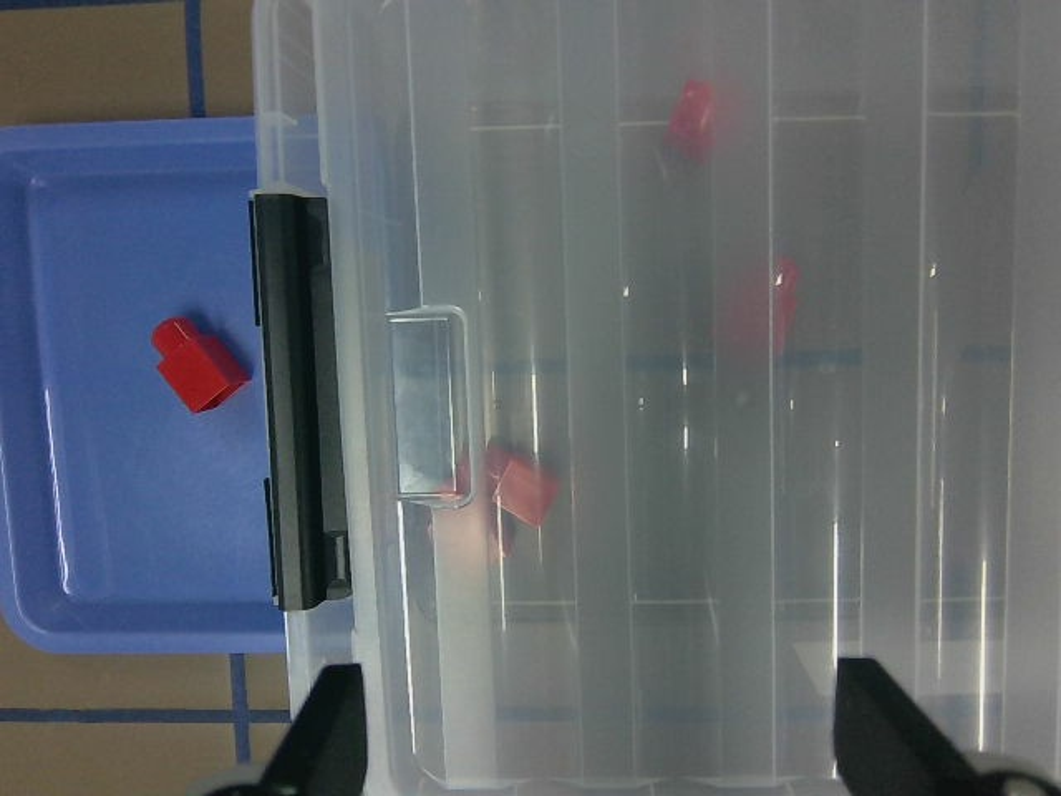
The real-world length of the red block at (204, 373) comes to approximately 0.057 m.
The true width of the red block at (204, 373) is 0.037 m.
The red block at (204, 373) has a depth from the camera of 0.453 m.
